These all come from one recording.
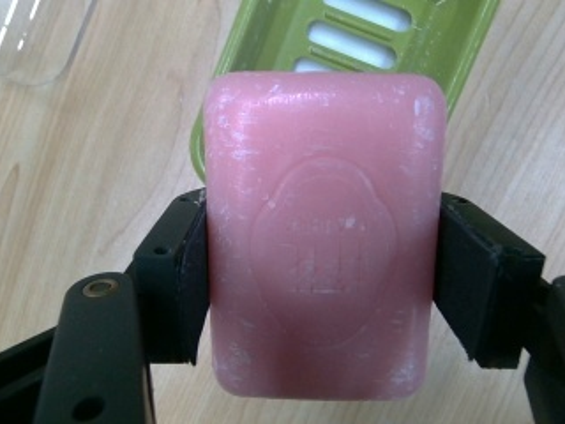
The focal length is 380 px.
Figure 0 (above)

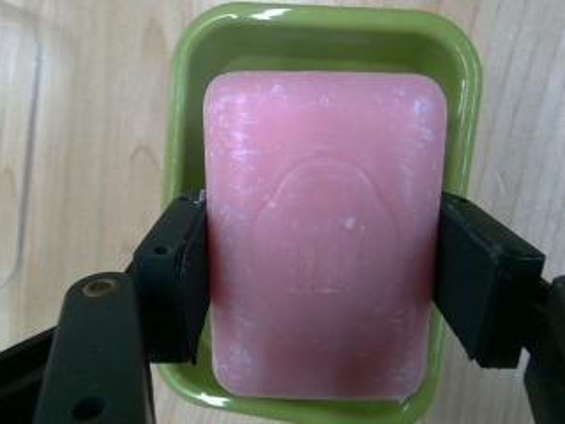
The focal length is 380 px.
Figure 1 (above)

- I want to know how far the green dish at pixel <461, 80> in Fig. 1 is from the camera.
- about 4.3 in
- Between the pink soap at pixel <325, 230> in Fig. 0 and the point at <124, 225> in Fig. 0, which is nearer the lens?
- the pink soap at pixel <325, 230> in Fig. 0
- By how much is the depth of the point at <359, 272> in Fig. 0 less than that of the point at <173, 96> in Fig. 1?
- 1.7 in
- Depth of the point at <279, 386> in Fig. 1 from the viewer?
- about 3.1 in
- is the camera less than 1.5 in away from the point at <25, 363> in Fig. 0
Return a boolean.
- false
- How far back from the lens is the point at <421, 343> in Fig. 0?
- about 3.2 in
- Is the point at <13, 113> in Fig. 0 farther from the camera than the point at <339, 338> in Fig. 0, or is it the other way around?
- the point at <13, 113> in Fig. 0
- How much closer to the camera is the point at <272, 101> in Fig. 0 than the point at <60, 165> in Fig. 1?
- 3.7 in
